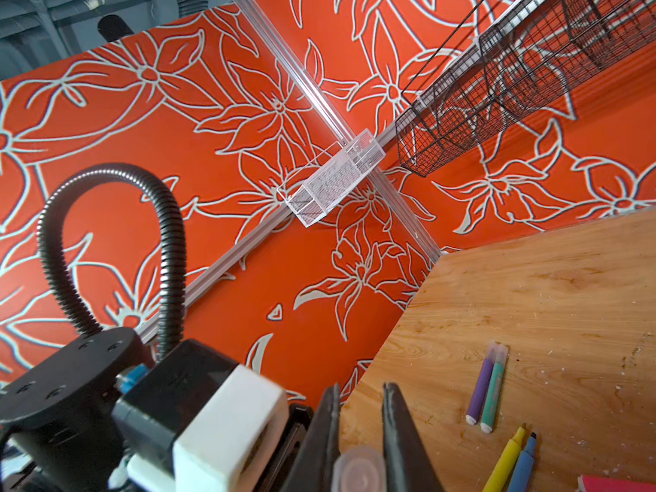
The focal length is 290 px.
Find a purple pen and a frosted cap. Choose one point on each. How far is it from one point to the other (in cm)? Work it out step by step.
Purple pen: at (476, 405), depth: about 43.3 cm
Frosted cap: at (359, 478), depth: about 6.2 cm
Offset in the image plane: about 25.7 cm
Depth offset = 43.3 - 6.2 = 37.1 cm
Total distance = sqrt(offset in the image plane^2 + depth offset^2) = sqrt(25.7^2 + 37.1^2) = 45.1 cm
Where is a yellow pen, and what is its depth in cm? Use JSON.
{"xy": [502, 471], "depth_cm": 34.4}
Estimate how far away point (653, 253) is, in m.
0.435
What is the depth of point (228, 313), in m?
0.661
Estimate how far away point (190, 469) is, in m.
0.085
